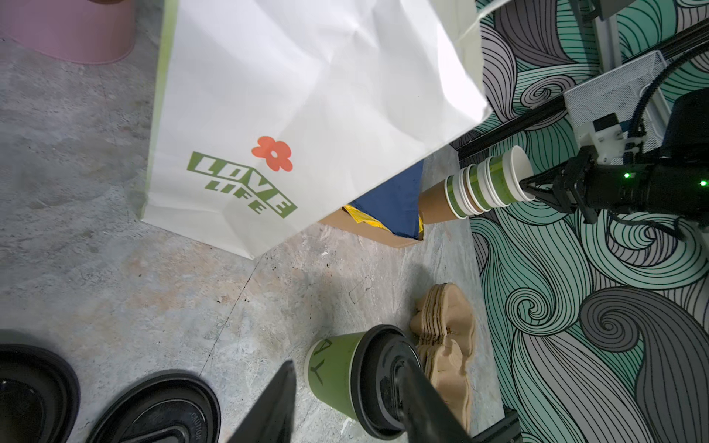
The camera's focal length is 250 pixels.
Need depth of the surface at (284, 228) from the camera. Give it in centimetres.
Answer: 20.8 centimetres
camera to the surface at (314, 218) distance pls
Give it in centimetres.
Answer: 18.5 centimetres
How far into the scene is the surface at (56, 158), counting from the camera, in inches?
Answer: 8.0 inches
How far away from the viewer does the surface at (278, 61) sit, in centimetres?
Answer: 9.9 centimetres
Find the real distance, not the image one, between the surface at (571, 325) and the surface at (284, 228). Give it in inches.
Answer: 29.0 inches
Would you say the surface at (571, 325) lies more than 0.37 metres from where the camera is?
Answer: yes
